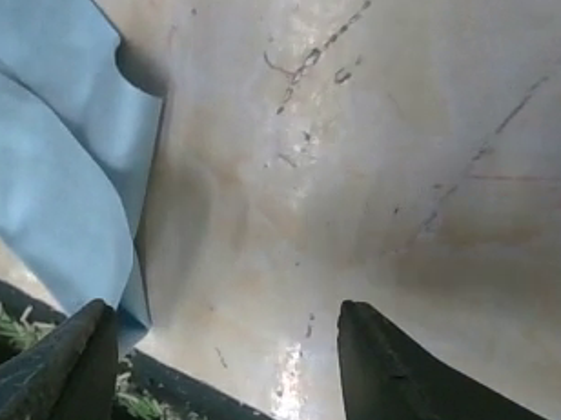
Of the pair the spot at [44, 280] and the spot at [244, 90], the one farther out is the spot at [44, 280].
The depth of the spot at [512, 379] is 15 cm.
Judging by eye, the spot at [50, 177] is 21 cm from the camera.
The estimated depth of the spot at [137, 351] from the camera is 24 cm.
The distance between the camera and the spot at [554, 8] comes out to 12 cm.
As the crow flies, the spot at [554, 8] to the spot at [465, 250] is 5 cm.
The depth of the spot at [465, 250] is 14 cm.
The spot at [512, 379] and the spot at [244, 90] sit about 8 cm from each other.
